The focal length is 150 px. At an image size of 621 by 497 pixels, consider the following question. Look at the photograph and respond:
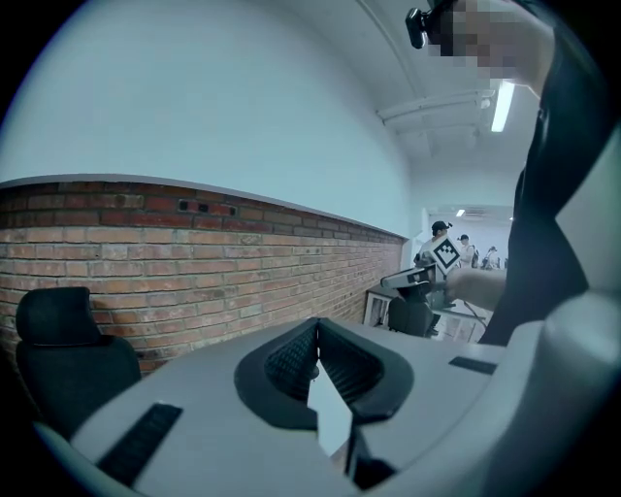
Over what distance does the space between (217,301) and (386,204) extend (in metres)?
1.68

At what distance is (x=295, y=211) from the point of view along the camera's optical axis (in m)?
0.81

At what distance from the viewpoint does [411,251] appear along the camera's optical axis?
260.6 cm

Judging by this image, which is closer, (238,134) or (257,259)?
(238,134)

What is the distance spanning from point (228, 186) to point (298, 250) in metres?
0.51

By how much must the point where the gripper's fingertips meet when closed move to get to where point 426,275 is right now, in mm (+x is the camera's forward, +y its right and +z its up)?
(176, 259, -11)

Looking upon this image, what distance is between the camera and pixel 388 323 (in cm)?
135.2

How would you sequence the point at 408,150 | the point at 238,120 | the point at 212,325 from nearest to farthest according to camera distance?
the point at 238,120, the point at 212,325, the point at 408,150

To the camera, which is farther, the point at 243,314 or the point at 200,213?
the point at 243,314

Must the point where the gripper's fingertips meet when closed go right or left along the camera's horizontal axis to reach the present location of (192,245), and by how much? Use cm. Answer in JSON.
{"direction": "left", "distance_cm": 46.3}

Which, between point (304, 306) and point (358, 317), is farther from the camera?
point (358, 317)

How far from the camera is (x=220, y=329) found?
552 millimetres

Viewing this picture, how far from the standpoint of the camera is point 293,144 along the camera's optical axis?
58.5 centimetres

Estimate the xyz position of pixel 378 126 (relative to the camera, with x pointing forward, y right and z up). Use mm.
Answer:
(1312, 775, 1389)

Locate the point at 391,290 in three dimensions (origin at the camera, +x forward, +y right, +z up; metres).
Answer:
(1.522, 0.917, -0.496)

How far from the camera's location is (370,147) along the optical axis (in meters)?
1.14

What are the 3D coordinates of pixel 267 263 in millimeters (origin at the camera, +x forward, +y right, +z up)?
(711, -219, -80)

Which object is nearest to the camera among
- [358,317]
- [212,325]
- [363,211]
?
[212,325]

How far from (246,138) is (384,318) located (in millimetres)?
2662

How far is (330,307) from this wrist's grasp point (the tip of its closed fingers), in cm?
109.4

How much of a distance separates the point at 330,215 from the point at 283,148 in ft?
1.50

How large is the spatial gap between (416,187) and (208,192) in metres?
3.46

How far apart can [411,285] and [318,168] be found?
0.68 metres

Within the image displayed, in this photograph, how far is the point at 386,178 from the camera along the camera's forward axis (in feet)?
4.75

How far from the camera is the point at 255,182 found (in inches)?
19.35

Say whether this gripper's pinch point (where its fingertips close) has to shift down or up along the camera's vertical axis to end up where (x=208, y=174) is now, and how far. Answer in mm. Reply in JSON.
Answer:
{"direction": "up", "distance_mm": 283}

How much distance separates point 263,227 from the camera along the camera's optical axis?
68.2 cm
